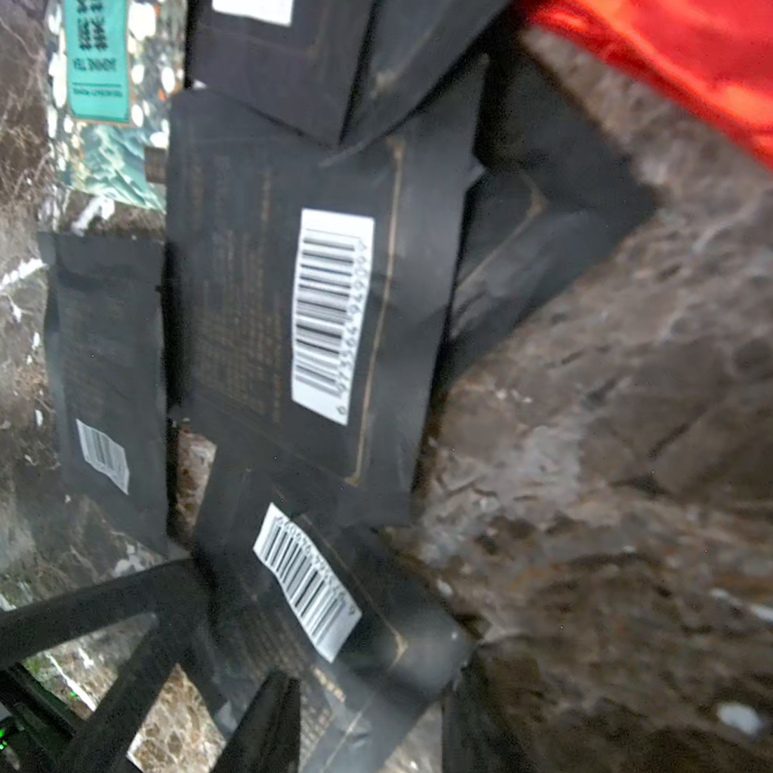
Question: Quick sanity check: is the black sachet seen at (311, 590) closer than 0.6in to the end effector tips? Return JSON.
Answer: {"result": false}

